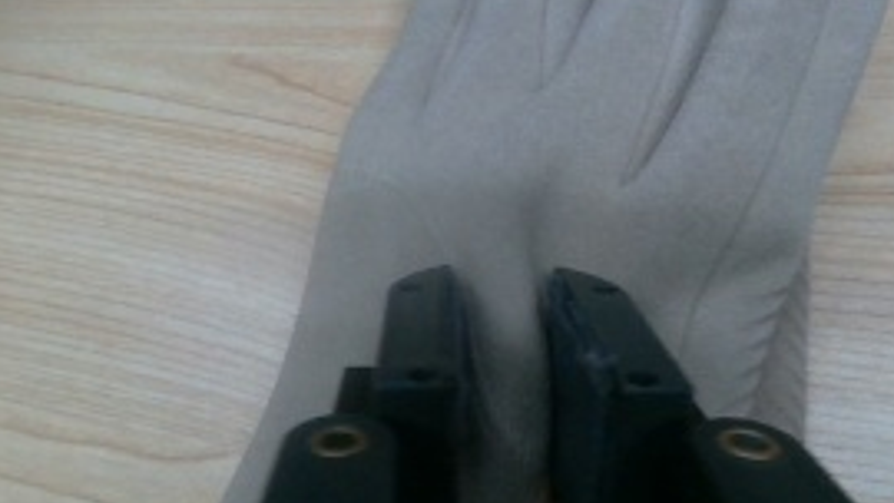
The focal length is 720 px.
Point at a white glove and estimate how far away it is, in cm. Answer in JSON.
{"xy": [594, 130], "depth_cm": 13.7}
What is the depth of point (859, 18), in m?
0.14
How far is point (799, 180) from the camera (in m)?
0.12
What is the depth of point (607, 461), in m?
0.08
